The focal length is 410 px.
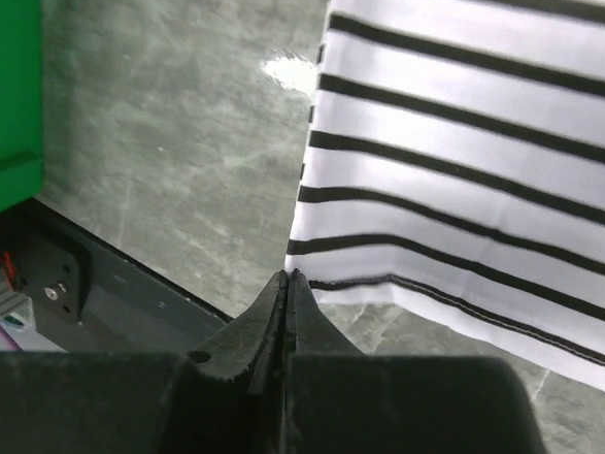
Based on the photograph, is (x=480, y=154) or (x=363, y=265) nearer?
(x=480, y=154)

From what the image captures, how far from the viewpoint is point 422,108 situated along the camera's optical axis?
0.146 m

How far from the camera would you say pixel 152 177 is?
215 millimetres

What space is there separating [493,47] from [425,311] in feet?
0.356

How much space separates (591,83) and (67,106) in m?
0.235

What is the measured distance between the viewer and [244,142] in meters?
0.183

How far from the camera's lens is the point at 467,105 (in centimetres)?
14.0

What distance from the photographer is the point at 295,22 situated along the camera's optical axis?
152mm

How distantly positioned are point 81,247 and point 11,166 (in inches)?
2.64

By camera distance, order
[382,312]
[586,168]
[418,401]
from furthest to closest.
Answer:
[382,312]
[586,168]
[418,401]

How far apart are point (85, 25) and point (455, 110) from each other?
172 mm

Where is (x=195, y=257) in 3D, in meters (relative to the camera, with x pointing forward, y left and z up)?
(0.228, 0.060, -0.017)

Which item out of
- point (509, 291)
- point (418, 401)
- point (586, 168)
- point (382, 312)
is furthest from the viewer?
point (382, 312)

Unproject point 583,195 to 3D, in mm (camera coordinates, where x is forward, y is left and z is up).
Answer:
(139, -98, 11)

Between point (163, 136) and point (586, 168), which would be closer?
point (586, 168)

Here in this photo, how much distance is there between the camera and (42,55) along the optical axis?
20.8 cm

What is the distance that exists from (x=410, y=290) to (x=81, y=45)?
194 mm

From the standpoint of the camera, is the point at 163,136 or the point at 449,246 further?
the point at 163,136

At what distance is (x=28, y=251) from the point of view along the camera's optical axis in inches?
10.73

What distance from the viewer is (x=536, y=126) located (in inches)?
5.33

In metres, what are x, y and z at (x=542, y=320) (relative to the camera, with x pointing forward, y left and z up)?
(0.163, -0.098, -0.038)

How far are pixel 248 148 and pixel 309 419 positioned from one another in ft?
0.537

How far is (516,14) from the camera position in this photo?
4.93 inches
